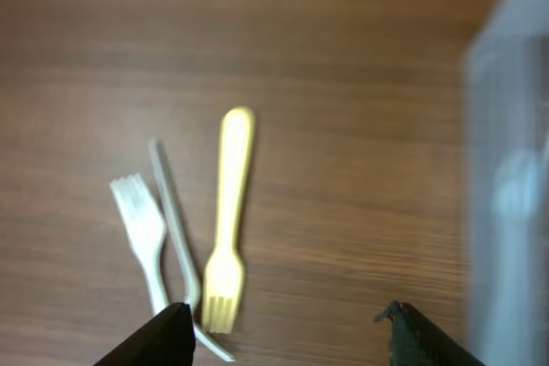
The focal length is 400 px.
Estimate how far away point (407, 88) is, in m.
0.298
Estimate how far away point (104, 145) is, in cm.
30.9
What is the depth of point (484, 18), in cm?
30.0
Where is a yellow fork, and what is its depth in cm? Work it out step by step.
Location: (225, 272)
Edges: (220, 331), (235, 108)
Apparent size = √((235 − 220)² + (331 − 108)²) = 224 px
Real size ≈ 16.5 cm
Distance from the camera = focal length × real size ÷ apparent size = 400 × 16.5 ÷ 224 = 29.5 cm
